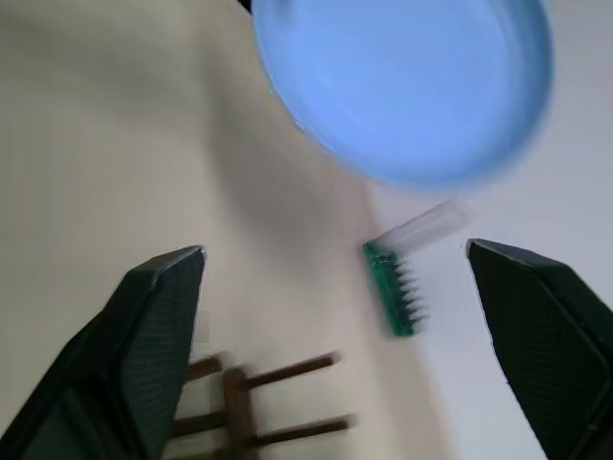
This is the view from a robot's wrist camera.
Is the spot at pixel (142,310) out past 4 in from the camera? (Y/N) N
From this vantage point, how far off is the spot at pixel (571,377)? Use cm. Depth: 6.5 cm.
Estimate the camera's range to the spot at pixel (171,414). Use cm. 7.7 cm from the camera.
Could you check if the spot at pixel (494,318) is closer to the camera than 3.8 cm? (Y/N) N
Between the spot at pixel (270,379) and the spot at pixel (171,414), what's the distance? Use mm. It comes to 197 mm.
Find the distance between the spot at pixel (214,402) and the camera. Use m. About 0.267 m from the camera.
